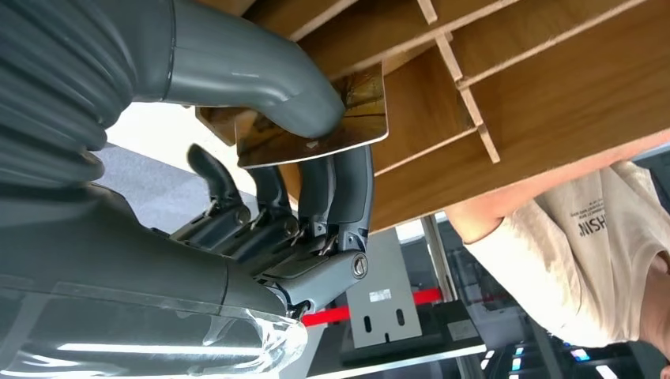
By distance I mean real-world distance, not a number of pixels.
Input: Tell me the distance between point column 642, row 129 and point column 402, row 130.
Output: 9.8 cm
Input: Give me the depth of point column 628, row 135.
Output: 14.0 cm
Input: Which is the far one, point column 420, row 173 or point column 593, row 19?
Output: Point column 420, row 173
Input: Estimate the distance from the camera to point column 437, row 98.
Output: 16.9 cm
Input: Could you estimate how far point column 642, row 129 is from the camera?
Output: 13.8 cm
Input: For this image, determine the depth of point column 402, row 130.
Output: 17.4 cm
Input: Along the viewing direction, how far away is point column 430, row 130?
Output: 16.7 cm
